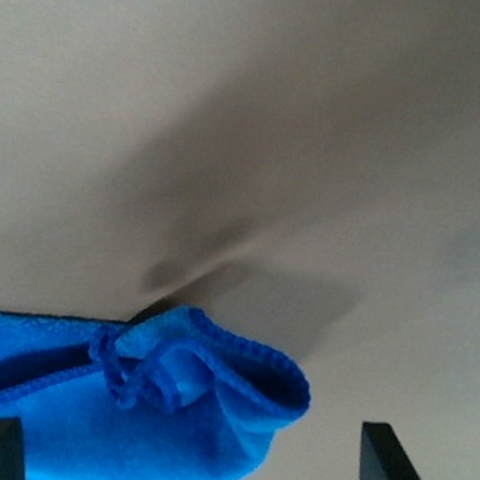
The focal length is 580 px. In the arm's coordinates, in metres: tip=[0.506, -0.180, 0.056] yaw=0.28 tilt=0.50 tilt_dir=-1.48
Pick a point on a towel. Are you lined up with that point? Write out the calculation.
Towel: at (163, 403)
Going straight down, the gripper lands at: (208, 365)
Error right in the image ~ -0.017 m
Error up in the image ~ -0.023 m
Image right, in the arm's axes = (cos(yaw), sin(yaw)) = (cos(0.28), sin(0.28)) = (0.961, 0.276)
Image up, in the arm's axes = (-sin(yaw), cos(yaw)) = (-0.276, 0.961)
Move = error right * image right + error up * image up = -0.017 * (0.961, 0.276) + (-0.023) * (-0.276, 0.961) = (-0.010, -0.027) m
Goal = tip + move = (0.506, -0.180) + (-0.010, -0.027) = (0.496, -0.207) m
Length of the move = sqrt((-0.010)**2 + (-0.027)**2) = 0.029 m
Lined up (within 0.02 m)? 0.029 >= 0.02, so no
